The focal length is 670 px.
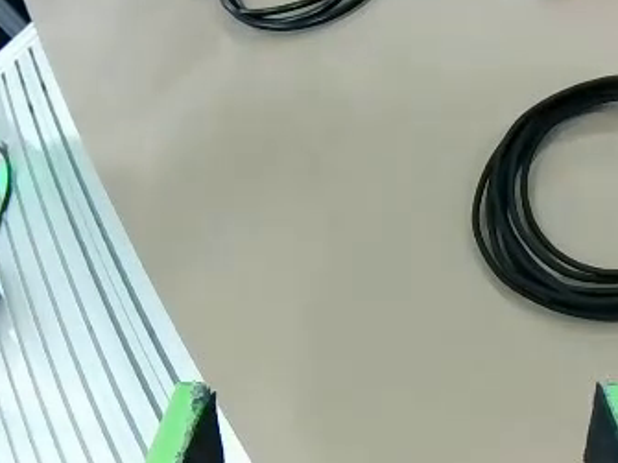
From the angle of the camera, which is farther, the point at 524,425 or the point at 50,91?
the point at 50,91

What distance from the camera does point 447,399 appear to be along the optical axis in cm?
33.9

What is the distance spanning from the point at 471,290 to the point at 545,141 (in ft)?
0.341

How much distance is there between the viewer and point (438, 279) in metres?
0.372

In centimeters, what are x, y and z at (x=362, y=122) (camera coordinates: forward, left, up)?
(44.2, -3.5, 7.3)

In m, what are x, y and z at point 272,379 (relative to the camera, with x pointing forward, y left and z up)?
(0.385, 0.022, -0.086)

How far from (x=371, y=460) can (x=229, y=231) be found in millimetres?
181

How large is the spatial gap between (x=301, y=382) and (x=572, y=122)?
0.224 meters

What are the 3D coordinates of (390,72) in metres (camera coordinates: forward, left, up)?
(0.451, -0.055, 0.110)

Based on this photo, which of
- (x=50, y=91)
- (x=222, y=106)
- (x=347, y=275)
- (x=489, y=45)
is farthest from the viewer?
(x=50, y=91)

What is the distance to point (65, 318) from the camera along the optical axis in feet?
2.220

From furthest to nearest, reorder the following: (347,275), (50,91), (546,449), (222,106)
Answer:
(50,91) > (222,106) > (347,275) > (546,449)

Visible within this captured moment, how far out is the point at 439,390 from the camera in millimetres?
343

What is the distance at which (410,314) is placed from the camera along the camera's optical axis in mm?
369

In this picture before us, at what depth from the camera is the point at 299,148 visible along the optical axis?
45.3 centimetres

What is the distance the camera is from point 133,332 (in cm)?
63.0

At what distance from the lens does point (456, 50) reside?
0.438 meters

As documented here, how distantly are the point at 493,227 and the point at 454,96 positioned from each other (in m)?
0.105

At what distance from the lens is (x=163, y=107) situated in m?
0.530

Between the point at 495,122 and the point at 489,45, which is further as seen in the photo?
the point at 489,45

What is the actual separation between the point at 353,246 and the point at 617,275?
15.7 cm

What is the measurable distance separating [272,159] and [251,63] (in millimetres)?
98

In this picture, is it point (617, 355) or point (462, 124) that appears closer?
point (617, 355)
